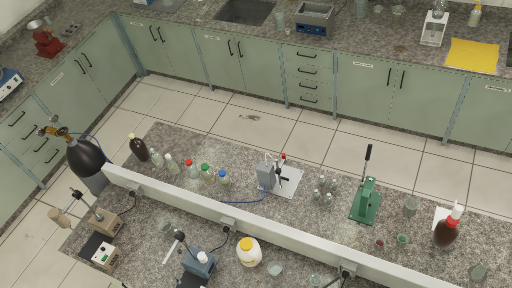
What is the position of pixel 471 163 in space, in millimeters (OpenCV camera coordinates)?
(1841, 167, 3352)

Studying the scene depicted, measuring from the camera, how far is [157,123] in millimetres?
2887

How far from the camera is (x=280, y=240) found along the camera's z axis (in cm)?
209.4

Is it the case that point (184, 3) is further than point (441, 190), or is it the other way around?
point (184, 3)

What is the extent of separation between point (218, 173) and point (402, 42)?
1.81 metres

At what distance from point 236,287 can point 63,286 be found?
1894 millimetres

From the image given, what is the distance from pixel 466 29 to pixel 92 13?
3442 millimetres

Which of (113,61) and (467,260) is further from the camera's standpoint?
(113,61)

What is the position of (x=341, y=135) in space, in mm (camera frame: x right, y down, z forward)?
(813, -81, 3732)

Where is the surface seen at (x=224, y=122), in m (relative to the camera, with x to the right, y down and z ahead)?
(-0.325, -0.222, 4.050)

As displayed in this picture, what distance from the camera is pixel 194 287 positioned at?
6.847ft

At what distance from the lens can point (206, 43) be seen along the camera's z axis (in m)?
3.79

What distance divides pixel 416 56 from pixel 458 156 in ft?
3.49

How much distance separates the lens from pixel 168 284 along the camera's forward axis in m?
2.13

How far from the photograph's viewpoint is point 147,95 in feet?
14.68

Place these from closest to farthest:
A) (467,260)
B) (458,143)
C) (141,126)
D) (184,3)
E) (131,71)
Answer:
(467,260) < (458,143) < (184,3) < (141,126) < (131,71)

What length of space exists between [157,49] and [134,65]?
1.610 feet

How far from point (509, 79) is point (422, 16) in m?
0.88

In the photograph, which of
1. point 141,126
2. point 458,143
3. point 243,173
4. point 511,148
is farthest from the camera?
point 141,126

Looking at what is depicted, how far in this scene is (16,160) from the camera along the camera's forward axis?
11.391 ft

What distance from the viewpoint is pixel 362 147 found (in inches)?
142.25

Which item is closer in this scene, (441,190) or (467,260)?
(467,260)

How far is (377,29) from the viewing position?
3184mm
